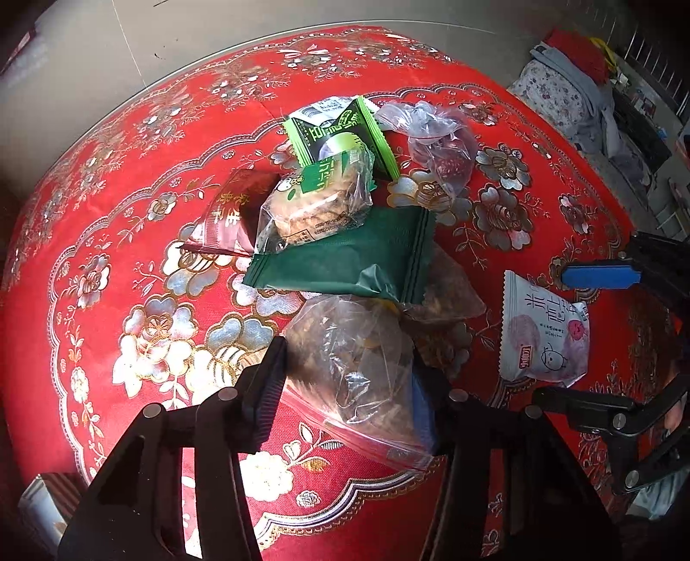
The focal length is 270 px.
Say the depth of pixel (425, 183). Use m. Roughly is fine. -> 0.17 m
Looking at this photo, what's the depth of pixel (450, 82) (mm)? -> 246 mm
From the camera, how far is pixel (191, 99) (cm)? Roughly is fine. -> 23 cm
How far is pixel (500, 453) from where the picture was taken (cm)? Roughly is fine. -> 11 cm
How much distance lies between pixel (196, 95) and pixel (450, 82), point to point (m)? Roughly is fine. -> 0.32 m
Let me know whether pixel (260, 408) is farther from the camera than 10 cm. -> no
